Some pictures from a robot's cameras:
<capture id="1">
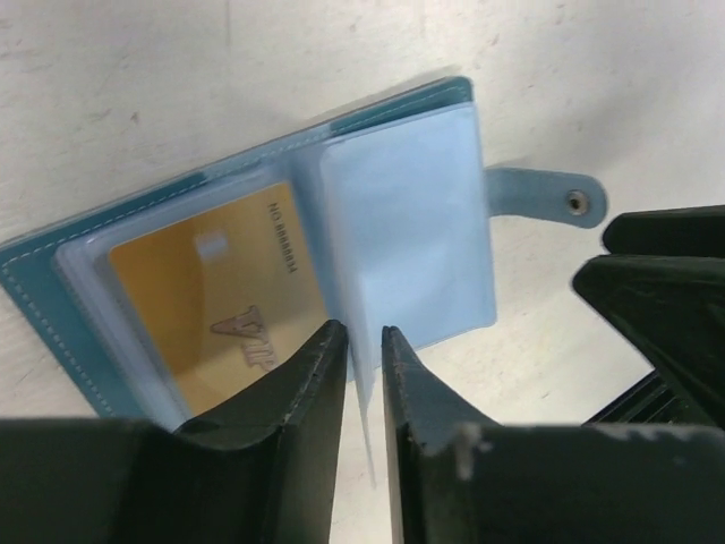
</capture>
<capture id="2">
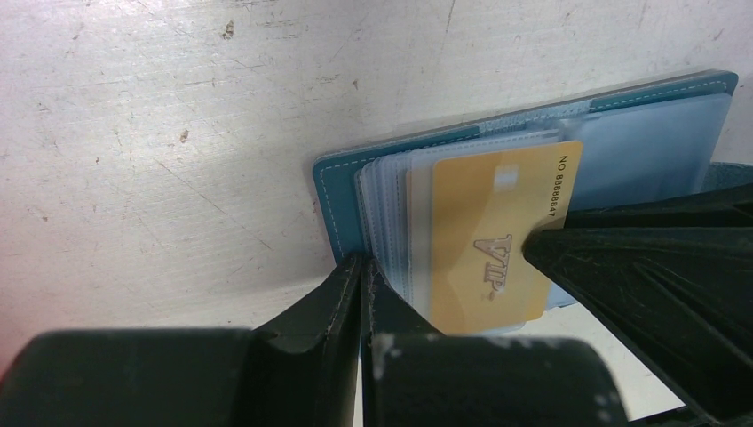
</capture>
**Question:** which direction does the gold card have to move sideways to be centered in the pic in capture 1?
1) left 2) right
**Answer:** 2) right

